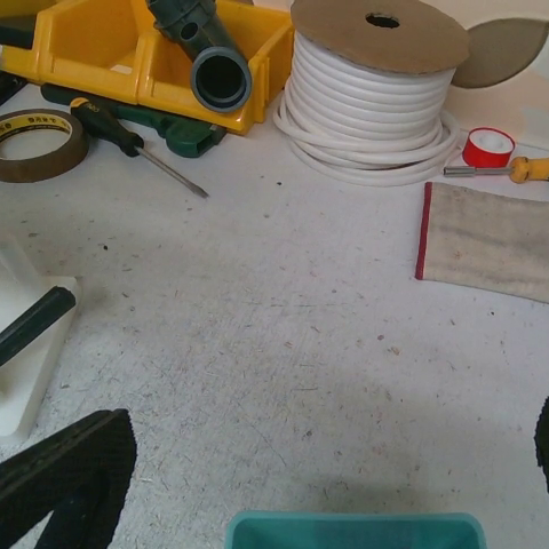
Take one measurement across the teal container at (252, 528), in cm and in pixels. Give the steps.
Real span ≈ 10.6 cm
Opposite edges: (228, 530), (482, 530)
Span in the image = 482 - 228 = 254 px
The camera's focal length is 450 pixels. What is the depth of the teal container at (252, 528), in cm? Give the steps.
Distance = focal length · real span / span in the image = 450 · 10.6 / 254 = 18.8 cm
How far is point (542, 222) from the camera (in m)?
0.406
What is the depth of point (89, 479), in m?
0.080
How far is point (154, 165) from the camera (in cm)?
44.0
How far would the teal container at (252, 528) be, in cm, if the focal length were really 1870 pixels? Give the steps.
Distance = focal length · real span / span in the image = 1870 · 10.6 / 254 = 78.0 cm
